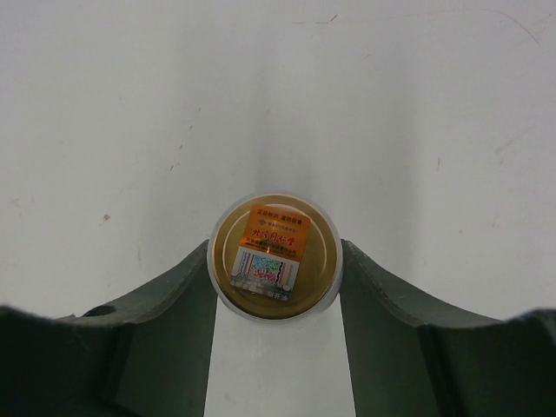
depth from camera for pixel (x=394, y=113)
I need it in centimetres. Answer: 22.4 cm
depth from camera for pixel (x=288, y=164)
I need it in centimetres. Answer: 22.6 cm
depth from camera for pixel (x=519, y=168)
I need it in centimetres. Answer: 21.2 cm
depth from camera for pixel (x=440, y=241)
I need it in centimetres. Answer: 21.1 cm
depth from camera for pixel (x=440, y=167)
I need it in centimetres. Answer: 21.6 cm
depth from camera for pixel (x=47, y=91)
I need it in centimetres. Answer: 25.1 cm
